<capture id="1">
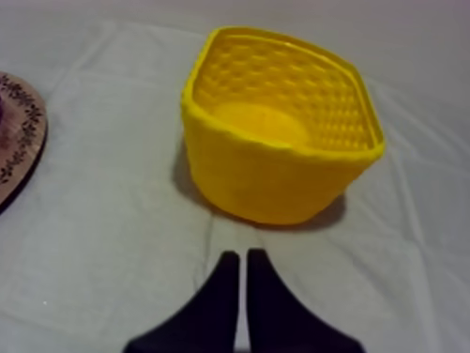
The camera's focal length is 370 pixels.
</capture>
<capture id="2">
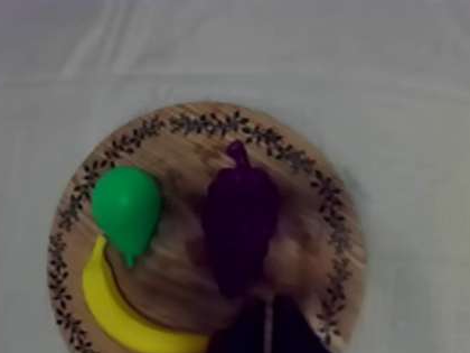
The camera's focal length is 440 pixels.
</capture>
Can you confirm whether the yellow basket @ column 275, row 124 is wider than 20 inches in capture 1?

no

